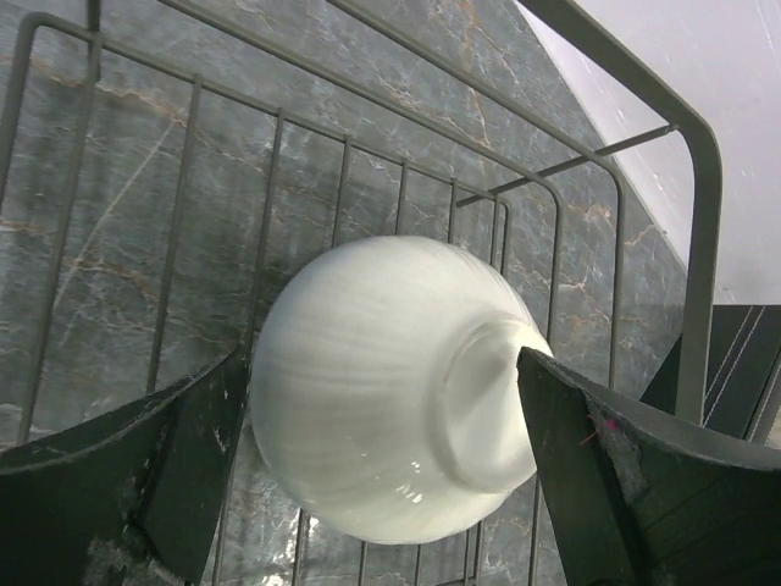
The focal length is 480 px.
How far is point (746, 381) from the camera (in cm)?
35.3
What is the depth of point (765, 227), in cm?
40.1
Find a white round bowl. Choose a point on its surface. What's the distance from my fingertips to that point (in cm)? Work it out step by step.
Where the fingertips would meet: pixel (382, 361), depth ~ 14.9 cm
White round bowl: pixel (366, 415), depth ~ 13.8 cm
Ahead = object depth - fingertip depth = 13.8 - 14.9 = -1.1 cm
Right of the fingertips ~ -0.4 cm
Down from the fingertips ~ 1.4 cm
Straight-line distance = sqrt(ahead**2 + right**2 + down**2) = sqrt((-1.1)**2 + (-0.4)**2 + 1.4**2) = 1.8 cm
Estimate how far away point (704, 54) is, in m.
0.304
